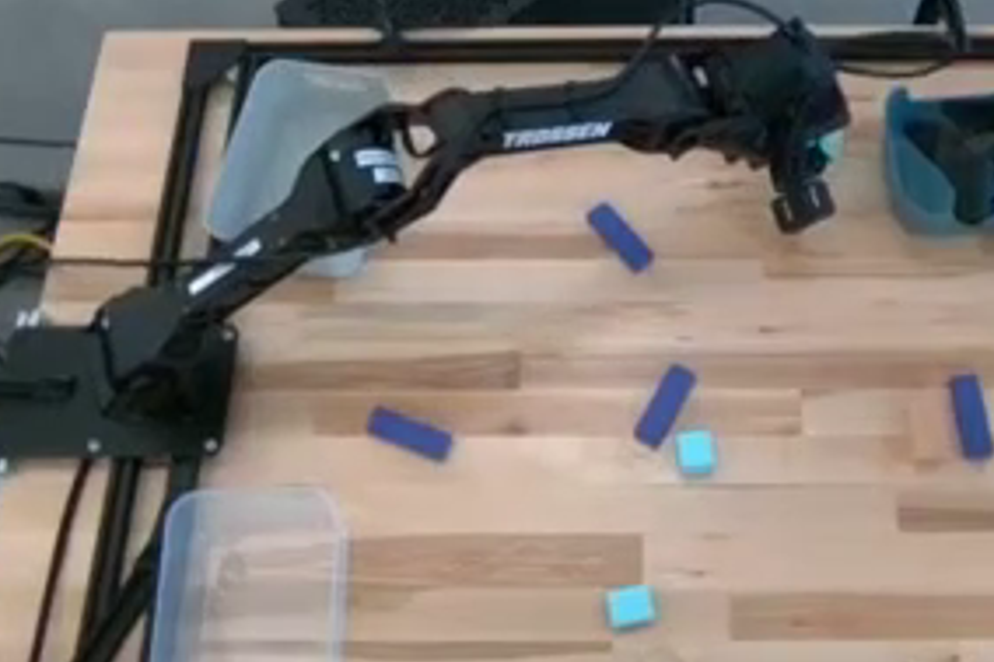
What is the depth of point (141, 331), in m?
0.90
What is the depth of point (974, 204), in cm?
70.5
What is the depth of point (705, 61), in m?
0.93
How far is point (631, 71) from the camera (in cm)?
89.4
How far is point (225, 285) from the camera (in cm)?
87.6
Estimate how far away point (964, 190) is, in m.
0.71
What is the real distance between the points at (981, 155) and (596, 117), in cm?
30.3
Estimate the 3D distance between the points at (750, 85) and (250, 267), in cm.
42.5
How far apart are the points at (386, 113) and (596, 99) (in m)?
0.16
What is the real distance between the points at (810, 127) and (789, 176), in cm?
6.1
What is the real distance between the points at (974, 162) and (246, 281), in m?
0.55
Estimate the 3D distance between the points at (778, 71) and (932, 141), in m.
0.18
